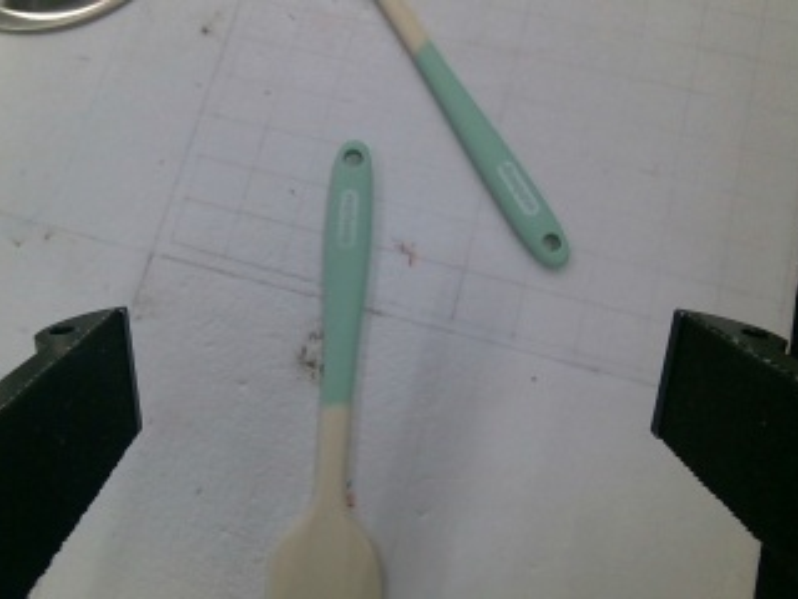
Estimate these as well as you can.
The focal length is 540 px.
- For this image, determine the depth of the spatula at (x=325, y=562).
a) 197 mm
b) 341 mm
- a
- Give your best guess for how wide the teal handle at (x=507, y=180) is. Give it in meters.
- 0.016 m
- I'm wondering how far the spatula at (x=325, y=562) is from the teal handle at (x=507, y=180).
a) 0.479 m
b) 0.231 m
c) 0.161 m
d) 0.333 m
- c
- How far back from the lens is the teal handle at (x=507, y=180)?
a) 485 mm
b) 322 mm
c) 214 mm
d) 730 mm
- c
